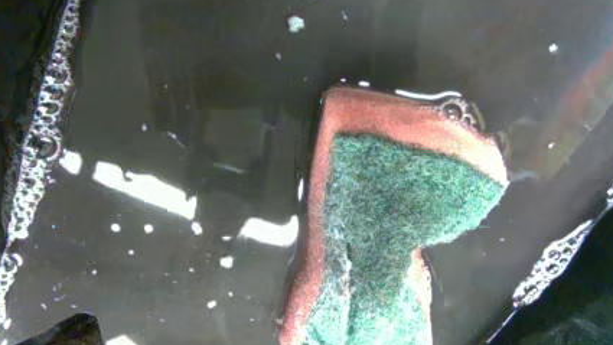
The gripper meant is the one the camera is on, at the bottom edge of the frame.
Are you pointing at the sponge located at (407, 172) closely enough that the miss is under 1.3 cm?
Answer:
Nope.
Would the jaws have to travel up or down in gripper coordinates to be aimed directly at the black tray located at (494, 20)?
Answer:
Up.
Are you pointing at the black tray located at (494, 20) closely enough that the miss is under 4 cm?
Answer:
Nope.
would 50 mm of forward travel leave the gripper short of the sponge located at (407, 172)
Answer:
Nope.
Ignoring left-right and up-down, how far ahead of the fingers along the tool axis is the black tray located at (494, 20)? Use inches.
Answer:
2 in.
